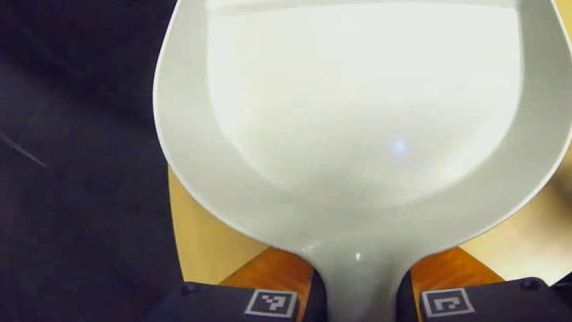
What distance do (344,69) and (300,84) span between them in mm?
23

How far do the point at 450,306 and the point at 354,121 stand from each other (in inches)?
3.90

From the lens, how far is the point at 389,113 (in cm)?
13.7

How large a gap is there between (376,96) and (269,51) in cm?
5.8

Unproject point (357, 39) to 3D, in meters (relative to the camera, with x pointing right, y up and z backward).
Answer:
(0.032, 0.064, -0.136)

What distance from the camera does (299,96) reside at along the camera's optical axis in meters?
0.149

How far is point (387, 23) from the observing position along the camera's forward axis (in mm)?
131

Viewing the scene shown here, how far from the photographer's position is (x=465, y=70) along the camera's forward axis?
12.5 cm

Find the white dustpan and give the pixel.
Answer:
[366,100]

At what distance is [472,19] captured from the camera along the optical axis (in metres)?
0.120

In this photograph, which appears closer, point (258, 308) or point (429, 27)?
point (258, 308)

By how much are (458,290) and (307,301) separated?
0.044m

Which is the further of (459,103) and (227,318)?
(459,103)

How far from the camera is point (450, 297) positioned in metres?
0.072

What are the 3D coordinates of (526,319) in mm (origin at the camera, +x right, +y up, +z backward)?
(53, -49, -53)

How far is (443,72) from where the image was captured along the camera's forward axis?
129 mm

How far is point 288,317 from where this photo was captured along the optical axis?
0.074 m

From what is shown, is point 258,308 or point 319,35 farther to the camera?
point 319,35
